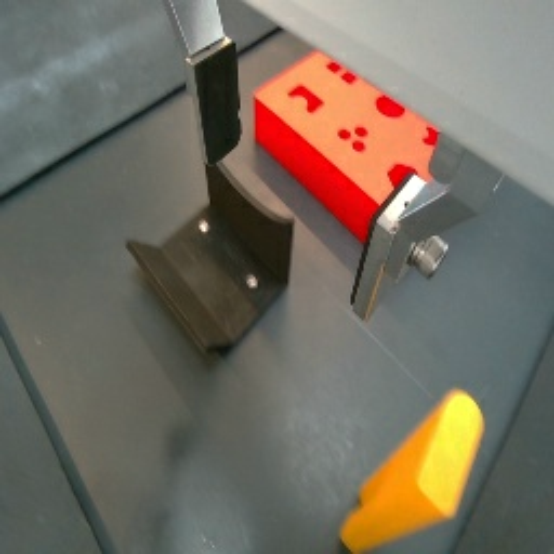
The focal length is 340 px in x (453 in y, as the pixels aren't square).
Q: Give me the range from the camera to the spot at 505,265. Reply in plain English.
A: In camera coordinates, the spot at 505,265 has a depth of 36.6 centimeters.
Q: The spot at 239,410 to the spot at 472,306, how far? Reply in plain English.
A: Straight-line distance, the spot at 239,410 to the spot at 472,306: 24.8 centimeters.
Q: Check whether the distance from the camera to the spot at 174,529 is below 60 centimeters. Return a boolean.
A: True
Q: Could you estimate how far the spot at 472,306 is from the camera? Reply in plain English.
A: The spot at 472,306 sits 34.3 centimeters from the camera.
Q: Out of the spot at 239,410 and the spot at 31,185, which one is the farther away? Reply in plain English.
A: Of the spot at 239,410 and the spot at 31,185, the one with the larger depth is the spot at 31,185.
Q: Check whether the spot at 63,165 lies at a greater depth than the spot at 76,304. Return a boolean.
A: True
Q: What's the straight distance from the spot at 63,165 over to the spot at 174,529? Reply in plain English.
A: Measured in 3D, the distance from the spot at 63,165 to the spot at 174,529 is 35.1 centimeters.
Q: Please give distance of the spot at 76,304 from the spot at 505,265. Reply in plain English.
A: The vector from the spot at 76,304 to the spot at 505,265 has a length of 45.1 centimeters.
